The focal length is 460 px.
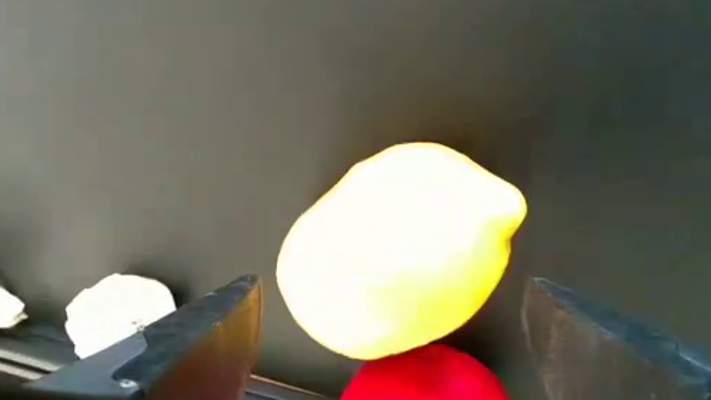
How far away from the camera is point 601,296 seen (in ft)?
0.508

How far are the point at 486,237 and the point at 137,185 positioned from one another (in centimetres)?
13.1

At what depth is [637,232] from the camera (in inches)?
5.53

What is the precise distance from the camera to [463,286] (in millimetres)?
108

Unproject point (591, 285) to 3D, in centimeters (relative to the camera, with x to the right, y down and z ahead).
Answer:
(7.9, 2.8, 15.3)

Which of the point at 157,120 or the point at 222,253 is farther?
the point at 222,253

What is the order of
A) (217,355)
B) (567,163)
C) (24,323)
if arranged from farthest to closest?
(24,323)
(567,163)
(217,355)

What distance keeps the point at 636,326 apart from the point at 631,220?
0.244ft

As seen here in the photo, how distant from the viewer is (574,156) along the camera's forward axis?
0.133 m

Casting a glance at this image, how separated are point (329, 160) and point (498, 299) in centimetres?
7.8

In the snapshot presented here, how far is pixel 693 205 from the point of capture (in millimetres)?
133

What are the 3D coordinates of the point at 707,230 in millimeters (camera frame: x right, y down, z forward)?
(104, 9, 136)

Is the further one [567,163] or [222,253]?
[222,253]

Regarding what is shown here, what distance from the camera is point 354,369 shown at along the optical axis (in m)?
0.199

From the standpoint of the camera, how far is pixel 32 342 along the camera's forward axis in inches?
8.95

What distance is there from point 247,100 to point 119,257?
101mm

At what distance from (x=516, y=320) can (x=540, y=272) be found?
0.024 meters

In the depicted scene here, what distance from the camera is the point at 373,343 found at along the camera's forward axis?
0.114m

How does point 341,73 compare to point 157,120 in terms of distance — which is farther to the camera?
point 157,120

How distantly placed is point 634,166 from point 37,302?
0.858 feet

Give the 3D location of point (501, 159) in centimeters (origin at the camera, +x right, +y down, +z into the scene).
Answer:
(4.4, -1.2, 13.8)

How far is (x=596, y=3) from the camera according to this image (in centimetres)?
11.4

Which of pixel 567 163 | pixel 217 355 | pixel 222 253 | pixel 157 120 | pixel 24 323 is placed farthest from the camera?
pixel 24 323
